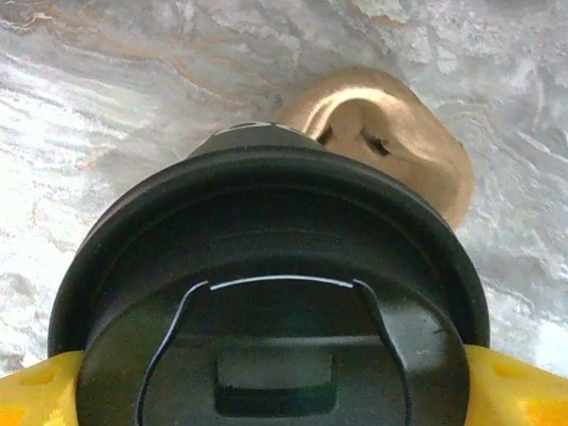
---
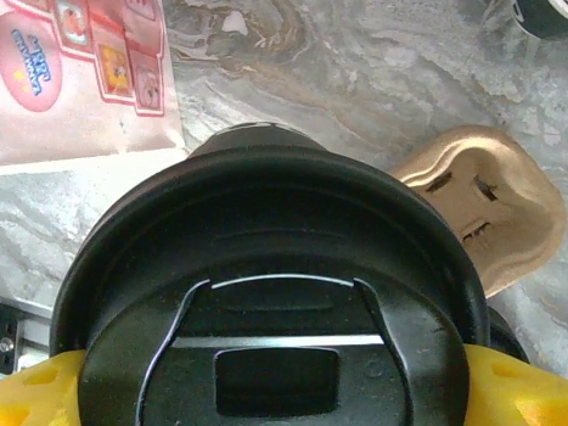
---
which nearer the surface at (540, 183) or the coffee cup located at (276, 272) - The coffee cup located at (276, 272)
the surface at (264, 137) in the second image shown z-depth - 11.4 centimetres
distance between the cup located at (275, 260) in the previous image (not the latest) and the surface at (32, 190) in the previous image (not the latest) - 28.4 centimetres
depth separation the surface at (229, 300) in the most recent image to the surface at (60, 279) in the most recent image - 37.8 centimetres
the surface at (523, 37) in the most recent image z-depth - 34.7 centimetres
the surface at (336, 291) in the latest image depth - 7.4 centimetres
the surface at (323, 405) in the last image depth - 8.3 centimetres
